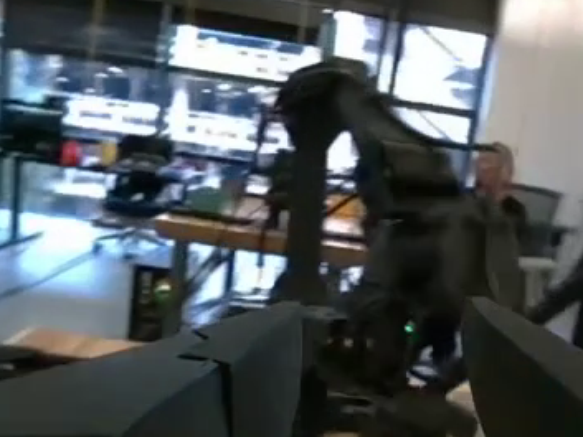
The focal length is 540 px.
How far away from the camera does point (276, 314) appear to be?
0.097 m

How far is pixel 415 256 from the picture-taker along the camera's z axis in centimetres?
35.7

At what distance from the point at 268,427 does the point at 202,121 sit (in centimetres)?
448.1

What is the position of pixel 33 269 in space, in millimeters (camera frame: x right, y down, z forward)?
(-1745, 350, 3759)

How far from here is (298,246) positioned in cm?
61.6

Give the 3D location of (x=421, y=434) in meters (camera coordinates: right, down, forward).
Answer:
(0.085, 0.141, 0.338)

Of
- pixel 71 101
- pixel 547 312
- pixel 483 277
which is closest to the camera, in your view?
pixel 483 277

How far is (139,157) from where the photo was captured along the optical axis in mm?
3799

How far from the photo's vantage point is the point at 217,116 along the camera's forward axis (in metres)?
4.424

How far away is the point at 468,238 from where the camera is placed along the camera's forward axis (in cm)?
32.9

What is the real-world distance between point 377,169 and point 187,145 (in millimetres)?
4153

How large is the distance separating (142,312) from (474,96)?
10.545ft

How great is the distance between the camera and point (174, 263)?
204.4 cm

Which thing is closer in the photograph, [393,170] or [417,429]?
[417,429]

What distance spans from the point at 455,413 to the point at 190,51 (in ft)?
14.515

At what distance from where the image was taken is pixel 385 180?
39.9 cm

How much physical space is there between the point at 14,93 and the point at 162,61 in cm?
120.4

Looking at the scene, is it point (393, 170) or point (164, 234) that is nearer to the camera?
point (393, 170)

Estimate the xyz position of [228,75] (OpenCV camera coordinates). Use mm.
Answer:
(-499, -1160, 4402)

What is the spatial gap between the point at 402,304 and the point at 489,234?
80 millimetres

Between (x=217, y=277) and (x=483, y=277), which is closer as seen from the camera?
(x=483, y=277)

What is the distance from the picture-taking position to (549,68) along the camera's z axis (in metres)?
4.048

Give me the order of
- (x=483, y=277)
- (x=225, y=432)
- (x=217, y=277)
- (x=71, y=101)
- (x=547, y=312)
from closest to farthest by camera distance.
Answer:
(x=225, y=432)
(x=483, y=277)
(x=547, y=312)
(x=217, y=277)
(x=71, y=101)
